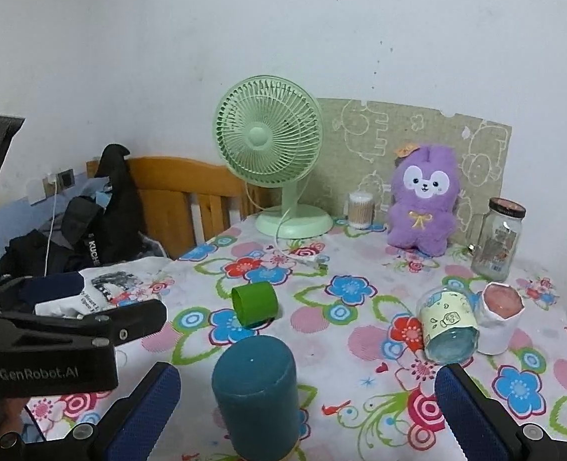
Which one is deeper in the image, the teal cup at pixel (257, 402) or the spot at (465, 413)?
teal cup at pixel (257, 402)

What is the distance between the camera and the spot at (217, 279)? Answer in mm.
495

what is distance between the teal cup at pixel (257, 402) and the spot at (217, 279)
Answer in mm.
341

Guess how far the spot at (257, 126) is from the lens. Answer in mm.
523

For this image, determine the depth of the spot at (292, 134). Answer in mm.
518

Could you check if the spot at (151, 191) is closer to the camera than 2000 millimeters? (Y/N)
Y

